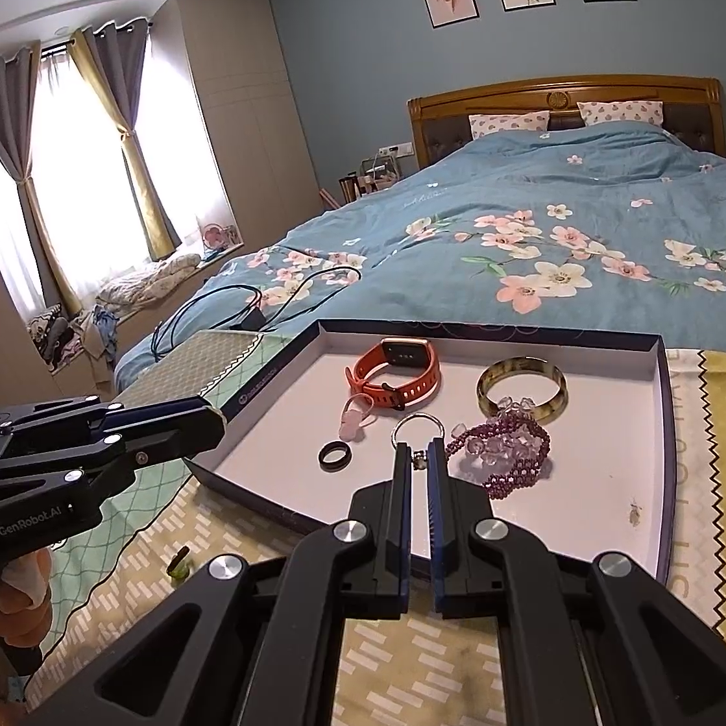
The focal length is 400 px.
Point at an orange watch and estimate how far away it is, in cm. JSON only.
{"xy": [414, 353], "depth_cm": 31.0}
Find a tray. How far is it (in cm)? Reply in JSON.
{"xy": [606, 488], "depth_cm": 18.8}
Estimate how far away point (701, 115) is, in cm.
130.7
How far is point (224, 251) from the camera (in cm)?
225.6
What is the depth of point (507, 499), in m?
0.201
